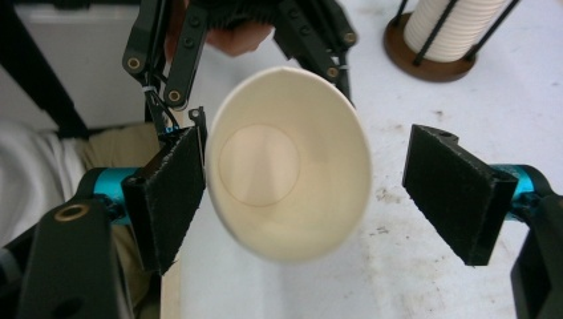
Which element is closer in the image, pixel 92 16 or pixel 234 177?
pixel 234 177

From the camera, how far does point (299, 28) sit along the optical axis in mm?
151

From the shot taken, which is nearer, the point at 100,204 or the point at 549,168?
the point at 100,204

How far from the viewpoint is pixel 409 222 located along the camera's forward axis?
242 mm

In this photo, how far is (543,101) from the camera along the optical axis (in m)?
0.31

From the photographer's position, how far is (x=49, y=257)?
2.07 inches

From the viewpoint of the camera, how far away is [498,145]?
283mm

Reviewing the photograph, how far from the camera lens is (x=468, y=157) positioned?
3.28 inches

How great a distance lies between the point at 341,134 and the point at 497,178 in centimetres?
6.1

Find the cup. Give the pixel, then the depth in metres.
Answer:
(286, 173), 0.159 metres

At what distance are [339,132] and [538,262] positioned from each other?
0.08m

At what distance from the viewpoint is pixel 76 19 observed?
1245mm

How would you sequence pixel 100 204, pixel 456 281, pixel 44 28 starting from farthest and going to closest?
1. pixel 44 28
2. pixel 456 281
3. pixel 100 204

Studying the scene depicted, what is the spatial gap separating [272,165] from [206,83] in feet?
0.59

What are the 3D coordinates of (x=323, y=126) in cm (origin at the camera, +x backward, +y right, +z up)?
(-13.2, 1.9, 1.5)

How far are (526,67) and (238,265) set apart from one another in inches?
15.35

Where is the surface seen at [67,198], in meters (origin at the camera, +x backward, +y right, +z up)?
(-0.302, -0.225, -0.042)

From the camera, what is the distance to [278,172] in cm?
15.9
